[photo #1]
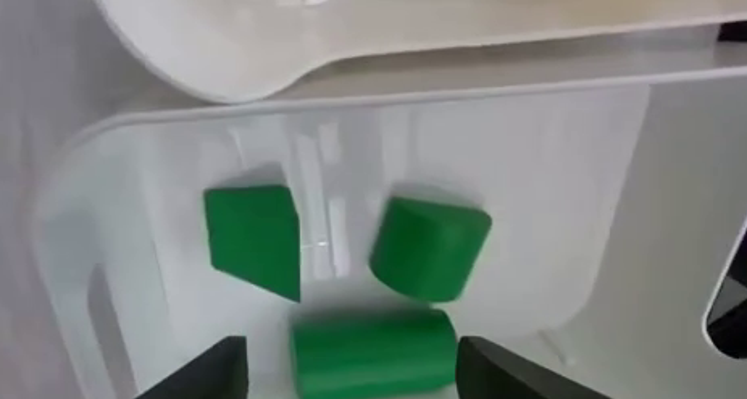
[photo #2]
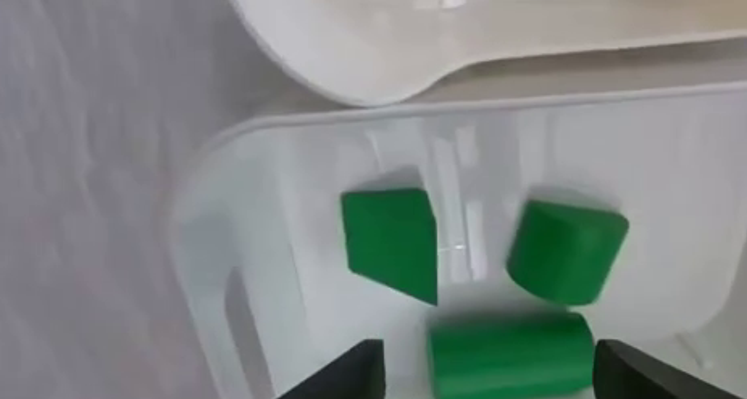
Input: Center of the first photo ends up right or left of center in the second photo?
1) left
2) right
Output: 2) right
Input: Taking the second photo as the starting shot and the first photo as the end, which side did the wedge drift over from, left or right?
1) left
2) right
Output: 2) right
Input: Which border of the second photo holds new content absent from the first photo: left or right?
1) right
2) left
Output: 2) left
